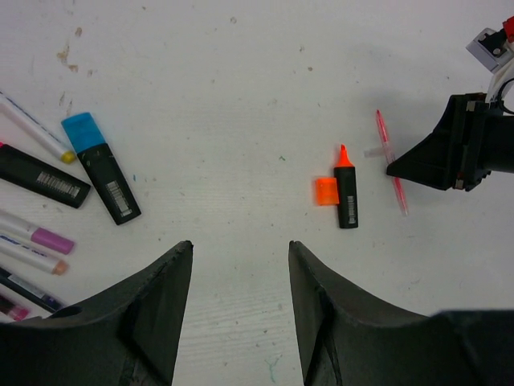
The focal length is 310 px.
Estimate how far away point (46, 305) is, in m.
0.254
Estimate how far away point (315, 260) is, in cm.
11.6
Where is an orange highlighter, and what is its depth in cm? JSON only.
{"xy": [338, 190], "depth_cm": 36.9}
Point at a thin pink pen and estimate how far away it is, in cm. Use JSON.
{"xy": [382, 129], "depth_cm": 41.5}
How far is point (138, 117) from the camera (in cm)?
30.8
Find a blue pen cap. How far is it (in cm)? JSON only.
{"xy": [83, 132], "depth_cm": 27.5}
